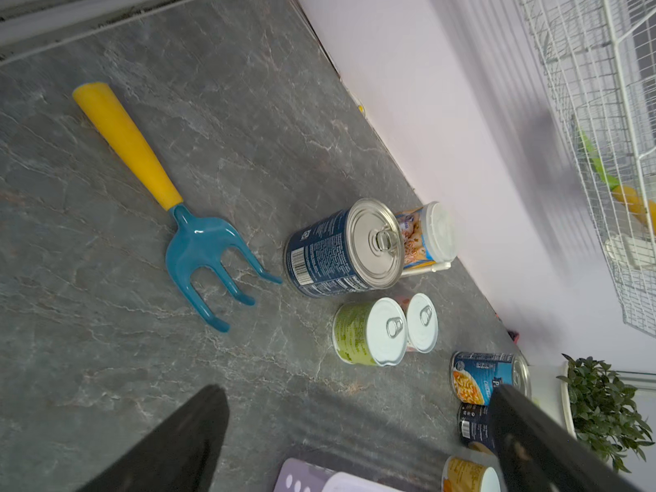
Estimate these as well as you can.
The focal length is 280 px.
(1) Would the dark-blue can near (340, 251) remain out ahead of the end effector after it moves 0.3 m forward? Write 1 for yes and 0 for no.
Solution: 0
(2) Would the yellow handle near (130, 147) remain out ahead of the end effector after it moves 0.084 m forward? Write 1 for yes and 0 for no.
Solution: 1
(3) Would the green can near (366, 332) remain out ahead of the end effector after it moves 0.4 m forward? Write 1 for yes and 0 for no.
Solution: 0
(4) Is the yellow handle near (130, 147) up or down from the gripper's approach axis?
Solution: In the tool frame, pointing straight at the yellow handle near (130, 147) requires the gripper to move up.
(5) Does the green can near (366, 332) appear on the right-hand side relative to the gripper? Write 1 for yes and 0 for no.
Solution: 1
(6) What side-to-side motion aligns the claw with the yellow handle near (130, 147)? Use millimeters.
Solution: 181 mm left to line up with the yellow handle near (130, 147).
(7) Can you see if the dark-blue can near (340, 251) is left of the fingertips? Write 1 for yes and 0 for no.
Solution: 1
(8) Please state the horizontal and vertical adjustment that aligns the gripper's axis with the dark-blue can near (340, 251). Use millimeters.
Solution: In the gripper's frame, pointing the fingers straight at the dark-blue can near (340, 251) calls for a shift of 12 mm left and 32 mm down.
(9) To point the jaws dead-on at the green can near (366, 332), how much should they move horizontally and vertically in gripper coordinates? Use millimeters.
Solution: The in-plane displacement from the gripper axis to the green can near (366, 332) amounts to 15 mm right and 135 mm down.
